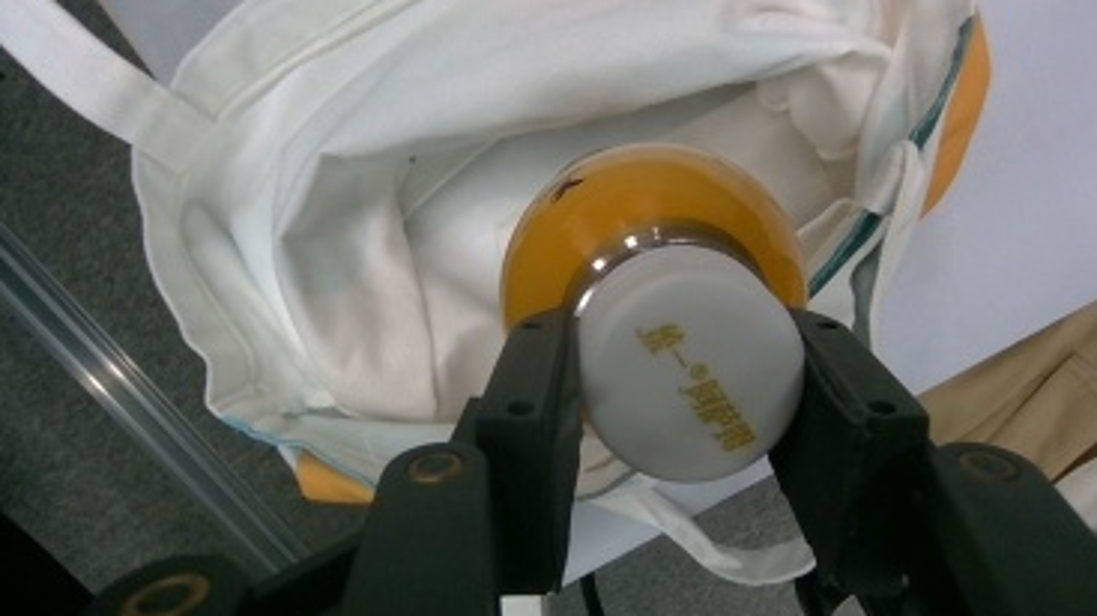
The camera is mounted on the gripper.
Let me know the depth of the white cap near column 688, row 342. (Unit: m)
It's 0.089 m away.
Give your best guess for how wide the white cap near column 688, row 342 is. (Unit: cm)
3.1 cm, roughly.
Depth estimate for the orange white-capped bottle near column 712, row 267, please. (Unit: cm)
It's 8.8 cm away.
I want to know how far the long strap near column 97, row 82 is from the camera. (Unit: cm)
The camera is 21.7 cm from the long strap near column 97, row 82.
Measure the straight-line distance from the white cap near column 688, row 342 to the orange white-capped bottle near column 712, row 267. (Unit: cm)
That's roughly 1.1 cm.
